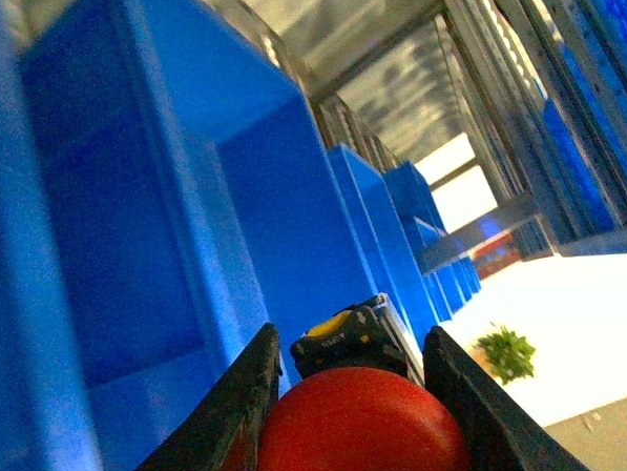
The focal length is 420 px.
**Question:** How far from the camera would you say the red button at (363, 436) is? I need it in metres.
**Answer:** It's roughly 0.067 metres from the lens.

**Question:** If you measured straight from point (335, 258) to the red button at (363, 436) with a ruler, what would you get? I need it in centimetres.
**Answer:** Looks like 50.6 centimetres.

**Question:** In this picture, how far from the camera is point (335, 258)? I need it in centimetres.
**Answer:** Depth: 57.3 centimetres.

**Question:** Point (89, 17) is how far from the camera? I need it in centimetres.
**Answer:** 30.7 centimetres from the camera.

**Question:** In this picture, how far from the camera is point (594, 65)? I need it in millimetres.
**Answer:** I'd estimate 528 millimetres.

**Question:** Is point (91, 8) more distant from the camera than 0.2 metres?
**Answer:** yes

